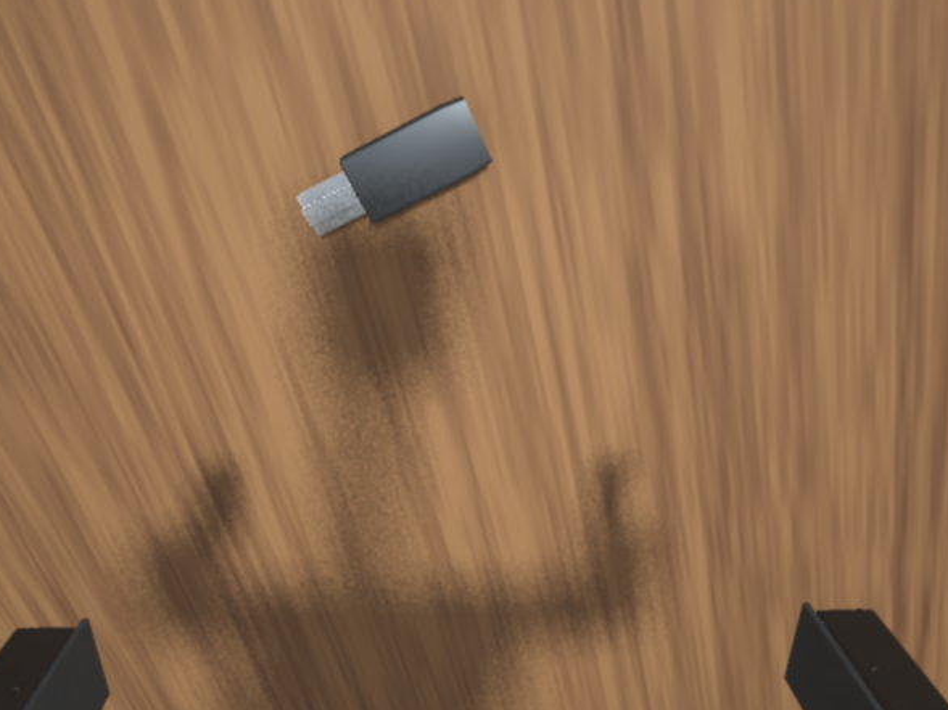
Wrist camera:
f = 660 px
Operator: Fingertips to the plug, what's the distance, in inches? Round it.
Robot: 4
Operator: does the gripper's pointing line pass within 2 inches of the spot at pixel (816, 145)
True or false?
Robot: False
Operator: The spot at pixel (869, 242): left or right of the hand?
Robot: right
Operator: Left/right offset of the spot at pixel (593, 372) with respect to the end effector, in inches? Round it.
Robot: 2 right
